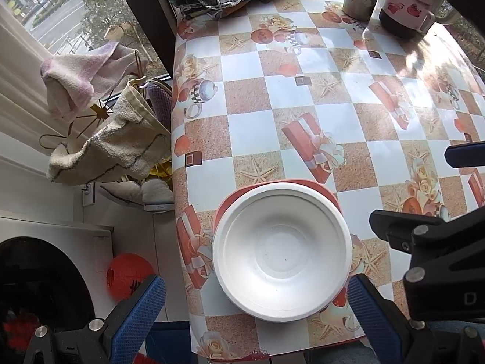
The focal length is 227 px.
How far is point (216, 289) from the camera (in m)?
0.247
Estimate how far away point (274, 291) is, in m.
0.218
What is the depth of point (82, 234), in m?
0.584
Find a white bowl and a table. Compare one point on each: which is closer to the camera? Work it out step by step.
White bowl: pixel (281, 252), depth ≈ 23.2 cm
Table: pixel (334, 82), depth ≈ 28.0 cm
Compare the depths: 23.2 < 28.0
Answer: white bowl
